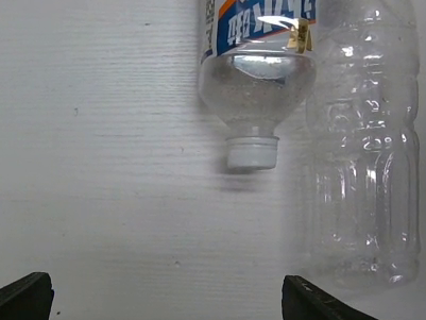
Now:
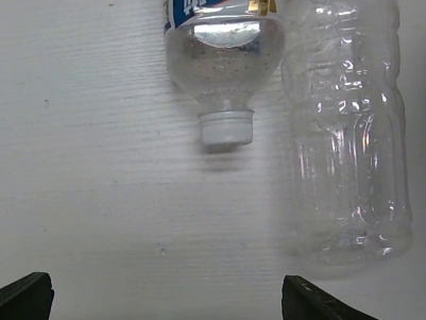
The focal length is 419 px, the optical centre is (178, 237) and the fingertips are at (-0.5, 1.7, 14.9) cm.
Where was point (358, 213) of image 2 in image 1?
[374, 241]
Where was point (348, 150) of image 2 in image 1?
[367, 182]
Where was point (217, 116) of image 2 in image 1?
[245, 141]
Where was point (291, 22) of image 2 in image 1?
[323, 60]
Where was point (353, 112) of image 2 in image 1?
[375, 149]
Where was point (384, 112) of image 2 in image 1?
[402, 151]
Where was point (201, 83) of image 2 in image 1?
[234, 108]
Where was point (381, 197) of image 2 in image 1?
[395, 228]
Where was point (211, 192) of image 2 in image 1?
[229, 211]
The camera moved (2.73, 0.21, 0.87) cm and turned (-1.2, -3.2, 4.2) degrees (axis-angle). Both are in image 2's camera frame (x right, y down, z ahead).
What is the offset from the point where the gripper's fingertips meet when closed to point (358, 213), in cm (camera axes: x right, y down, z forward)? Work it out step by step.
In image 1: (374, 241)
Lens distortion: small
Without the rotation = (374, 241) rotated by (1.2, 3.2, -4.2) degrees = (403, 217)
Shift in x = 403 - 358 = 45 px
Pixels from centre = 403 - 178 = 225 px
Depth = (focal length * move right - pixels from centre * move ahead) / shift = (419 * 2.73 - 225 * 0.87) / 45 = (1143.87 - 195.75) / 45 = 948.12 / 45 = 21.1 cm
Right of the camera = (x - centre x) * depth / focal length = (358 - 178) * 21.1 / 419 = 9.1 cm
Down from the camera = (y - centre y) * depth / focal length = (213 - 237) * 21.1 / 419 = -1.2 cm
Offset = (right, down, depth) - fingertips = (9.1, -1.2, 21.1) - (-0.5, 1.7, 14.9) = (9.6, -2.9, 6.2) cm
Between the fingers? no
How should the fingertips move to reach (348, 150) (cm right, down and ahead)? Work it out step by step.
In image 1: (367, 182)
Lens distortion: small
Without the rotation = (367, 182) rotated by (1.2, 3.2, -4.2) degrees = (392, 156)
Shift in x = 392 - 348 = 44 px
Pixels from centre = 392 - 178 = 214 px
Depth = (focal length * move right - pixels from centre * move ahead) / shift = (419 * 2.73 - 214 * 0.87) / 44 = (1143.87 - 186.18) / 44 = 957.69 / 44 = 21.8 cm
Right of the camera = (x - centre x) * depth / focal length = (348 - 178) * 21.8 / 419 = 8.8 cm
Down from the camera = (y - centre y) * depth / focal length = (150 - 237) * 21.8 / 419 = -4.5 cm
Offset = (right, down, depth) - fingertips = (8.8, -4.5, 21.8) - (-0.5, 1.7, 14.9) = (9.3, -6.2, 6.9) cm
Between the fingers? no
